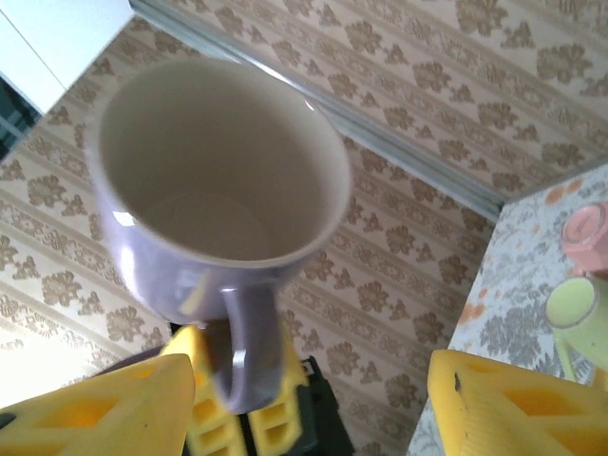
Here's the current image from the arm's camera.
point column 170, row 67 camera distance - 127 millimetres.
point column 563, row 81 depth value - 533 millimetres.
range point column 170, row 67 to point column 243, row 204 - 75 millimetres.
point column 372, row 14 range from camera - 597 millimetres.
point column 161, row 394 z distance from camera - 74 millimetres.
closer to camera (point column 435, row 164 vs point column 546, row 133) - Point column 546, row 133.
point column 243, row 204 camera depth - 186 millimetres.
